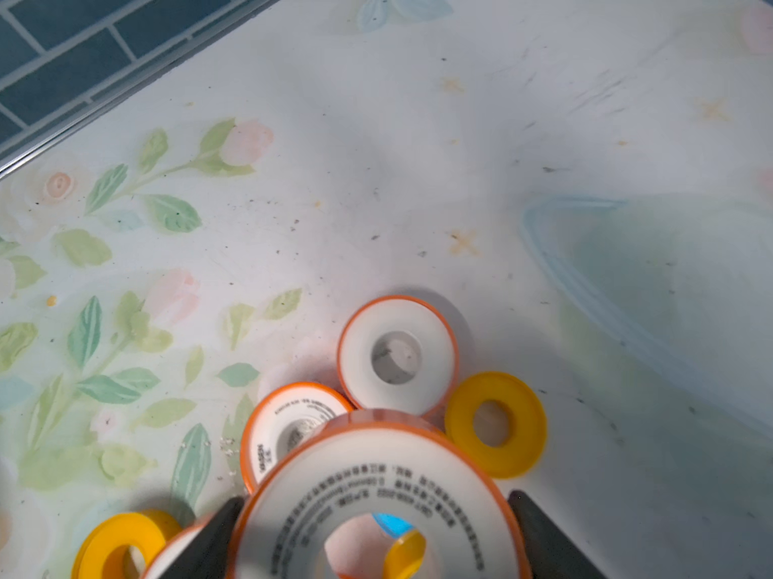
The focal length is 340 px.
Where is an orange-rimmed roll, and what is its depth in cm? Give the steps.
Position in the image: (378, 462)
Endpoints: (245, 507), (509, 507)
Span in pixels = 509 - 245 = 264 px
True span ≈ 5.5 cm
Distance = focal length · true span / span in pixels = 340 · 5.5 / 264 = 7.1 cm
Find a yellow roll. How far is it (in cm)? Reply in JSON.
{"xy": [506, 460], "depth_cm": 19.5}
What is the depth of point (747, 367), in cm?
21.3
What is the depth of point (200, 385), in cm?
23.4
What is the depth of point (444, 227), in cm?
25.5
